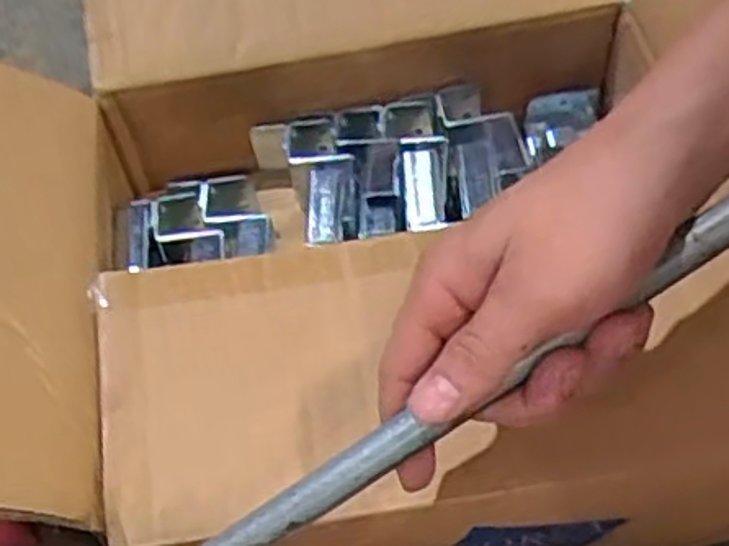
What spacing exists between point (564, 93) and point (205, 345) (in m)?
0.283

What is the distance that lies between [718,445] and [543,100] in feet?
0.856

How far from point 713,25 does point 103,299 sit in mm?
282

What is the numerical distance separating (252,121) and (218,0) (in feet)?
0.232

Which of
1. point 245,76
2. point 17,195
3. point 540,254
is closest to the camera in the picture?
point 540,254

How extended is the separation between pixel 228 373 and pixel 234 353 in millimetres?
11

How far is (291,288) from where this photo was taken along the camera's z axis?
45.6 cm

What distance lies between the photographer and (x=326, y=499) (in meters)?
0.338

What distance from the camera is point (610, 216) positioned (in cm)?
31.5

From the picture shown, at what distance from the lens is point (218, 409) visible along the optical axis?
0.421 meters

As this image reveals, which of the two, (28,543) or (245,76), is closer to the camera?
(28,543)

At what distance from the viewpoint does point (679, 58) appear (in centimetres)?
33.6

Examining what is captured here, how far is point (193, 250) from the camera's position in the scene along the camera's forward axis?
0.539m

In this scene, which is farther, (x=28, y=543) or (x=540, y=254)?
(x=28, y=543)

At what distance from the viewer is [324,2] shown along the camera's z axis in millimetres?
586

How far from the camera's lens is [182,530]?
395mm

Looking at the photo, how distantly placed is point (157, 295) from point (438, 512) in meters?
0.168

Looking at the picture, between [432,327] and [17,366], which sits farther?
[17,366]

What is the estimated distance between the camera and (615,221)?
315 mm

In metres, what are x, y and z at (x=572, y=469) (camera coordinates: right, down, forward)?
(0.088, 0.084, 0.401)

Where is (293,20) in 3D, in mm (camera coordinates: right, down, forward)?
(-43, -148, 581)

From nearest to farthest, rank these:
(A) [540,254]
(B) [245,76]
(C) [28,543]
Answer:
(A) [540,254]
(C) [28,543]
(B) [245,76]

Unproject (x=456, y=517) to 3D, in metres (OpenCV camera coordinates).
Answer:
(0.039, 0.105, 0.403)
